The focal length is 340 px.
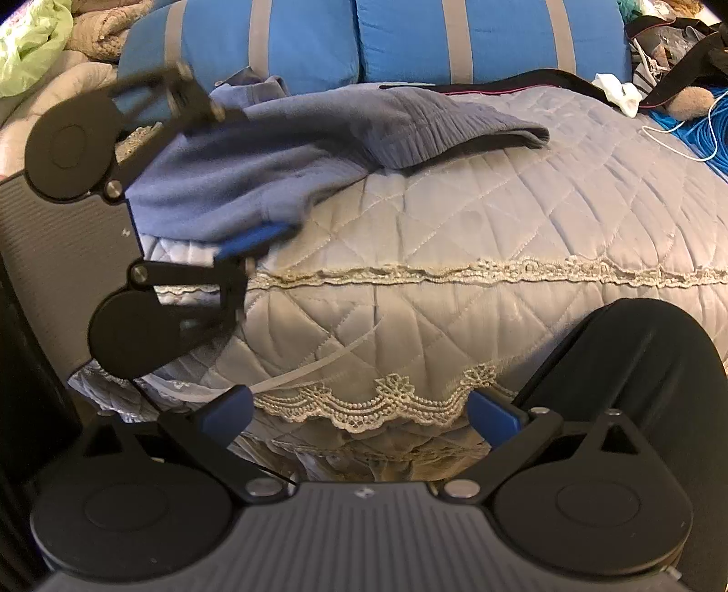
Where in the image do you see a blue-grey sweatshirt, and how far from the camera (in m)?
(272, 150), 0.231 m

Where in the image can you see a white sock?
(619, 93)

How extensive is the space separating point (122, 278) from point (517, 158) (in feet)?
0.877

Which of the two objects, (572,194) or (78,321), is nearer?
(78,321)

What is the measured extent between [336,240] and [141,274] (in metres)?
0.104

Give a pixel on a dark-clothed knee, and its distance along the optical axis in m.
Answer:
(627, 364), 0.103 m

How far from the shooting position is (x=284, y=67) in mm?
532

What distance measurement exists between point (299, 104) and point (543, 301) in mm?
210

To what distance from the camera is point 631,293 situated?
155 millimetres

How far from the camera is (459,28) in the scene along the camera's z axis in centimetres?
44.5

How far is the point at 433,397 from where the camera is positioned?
184 mm

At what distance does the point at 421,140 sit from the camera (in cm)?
22.1

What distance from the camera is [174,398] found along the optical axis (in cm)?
20.6

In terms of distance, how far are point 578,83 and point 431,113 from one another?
1.575 ft

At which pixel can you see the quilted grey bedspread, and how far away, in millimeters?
(455, 218), 179 millimeters

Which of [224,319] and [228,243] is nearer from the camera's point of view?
[224,319]

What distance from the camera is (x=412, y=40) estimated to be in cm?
47.9

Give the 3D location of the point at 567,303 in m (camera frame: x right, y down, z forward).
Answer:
(0.112, -0.003, 0.160)

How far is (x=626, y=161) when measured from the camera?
0.693 feet

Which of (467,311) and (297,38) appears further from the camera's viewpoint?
(297,38)

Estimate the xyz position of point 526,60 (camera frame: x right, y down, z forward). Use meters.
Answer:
(0.309, -0.466, 0.447)
